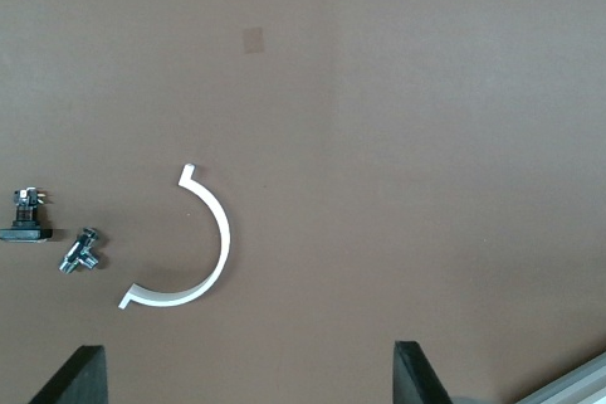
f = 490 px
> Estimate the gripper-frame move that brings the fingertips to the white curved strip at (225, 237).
left 60 millimeters, down 55 millimeters and forward 420 millimeters
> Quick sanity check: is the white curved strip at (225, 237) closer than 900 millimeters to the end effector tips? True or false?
true
